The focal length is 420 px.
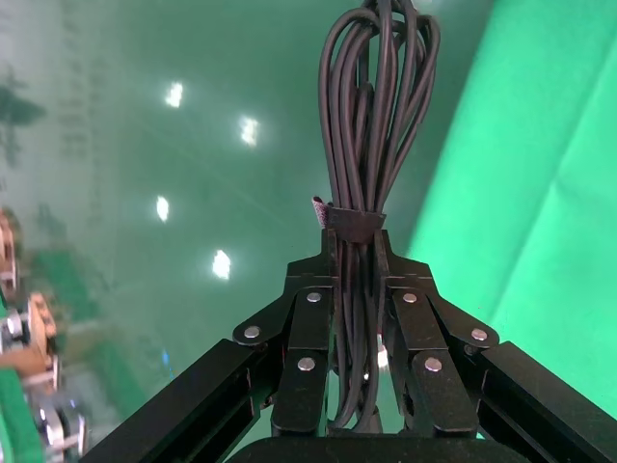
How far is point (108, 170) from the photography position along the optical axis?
1082mm

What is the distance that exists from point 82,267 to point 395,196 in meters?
1.201

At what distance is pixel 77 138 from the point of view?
1201mm

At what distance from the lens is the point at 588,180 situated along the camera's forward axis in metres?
0.342

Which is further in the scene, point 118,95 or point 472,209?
point 118,95

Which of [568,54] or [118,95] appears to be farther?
[118,95]

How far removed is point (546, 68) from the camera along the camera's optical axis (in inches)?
13.84

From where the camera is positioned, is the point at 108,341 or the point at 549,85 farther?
the point at 108,341

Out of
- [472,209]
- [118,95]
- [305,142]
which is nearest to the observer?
[472,209]

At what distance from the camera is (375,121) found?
0.491 feet

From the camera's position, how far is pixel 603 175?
0.333 m

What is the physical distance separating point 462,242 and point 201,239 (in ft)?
1.711

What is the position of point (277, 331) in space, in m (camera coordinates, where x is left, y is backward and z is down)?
(0.008, -0.110, 0.026)

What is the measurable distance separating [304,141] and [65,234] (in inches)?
46.15

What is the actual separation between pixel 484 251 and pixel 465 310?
0.226 feet

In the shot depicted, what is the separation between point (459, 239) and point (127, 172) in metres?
0.821

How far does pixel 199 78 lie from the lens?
2.405ft

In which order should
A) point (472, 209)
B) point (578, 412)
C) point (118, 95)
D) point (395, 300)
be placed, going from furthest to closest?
point (118, 95)
point (472, 209)
point (395, 300)
point (578, 412)

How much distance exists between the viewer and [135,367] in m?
1.166

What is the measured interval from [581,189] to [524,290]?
0.353 feet

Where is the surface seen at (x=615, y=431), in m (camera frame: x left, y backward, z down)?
(-0.058, -0.075, 0.038)

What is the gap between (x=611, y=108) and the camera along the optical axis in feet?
1.059

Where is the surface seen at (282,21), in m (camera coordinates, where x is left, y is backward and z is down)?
(0.033, -0.569, -0.282)
